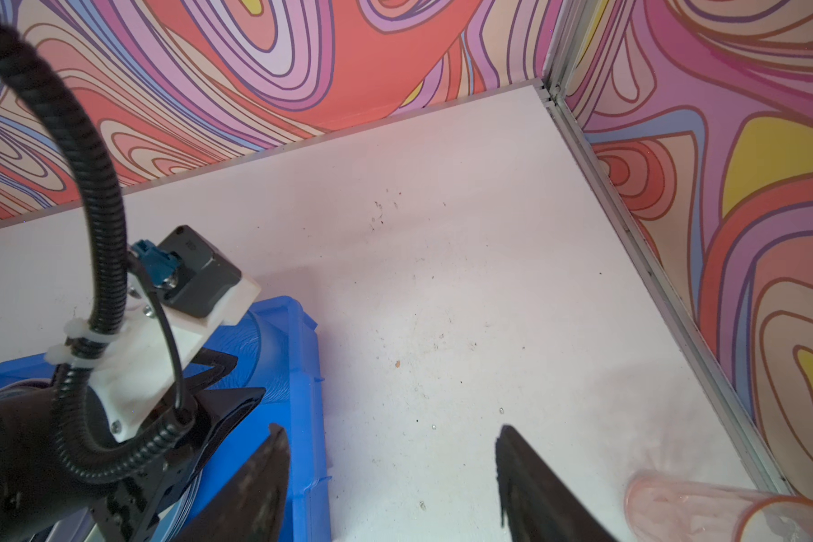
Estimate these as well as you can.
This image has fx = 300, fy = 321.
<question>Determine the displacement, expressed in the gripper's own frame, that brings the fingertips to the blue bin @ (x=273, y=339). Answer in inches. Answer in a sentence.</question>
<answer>You'd move 4.3 inches to the left, 3.7 inches down and 6.4 inches forward.</answer>
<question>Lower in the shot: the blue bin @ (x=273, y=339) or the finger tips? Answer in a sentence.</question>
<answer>In the shot, the finger tips appear lower than the blue bin @ (x=273, y=339).</answer>
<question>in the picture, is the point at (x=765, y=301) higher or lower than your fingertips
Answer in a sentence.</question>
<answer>The point at (x=765, y=301) is higher in the picture.</answer>
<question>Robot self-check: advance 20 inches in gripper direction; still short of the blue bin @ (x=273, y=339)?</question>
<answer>no</answer>
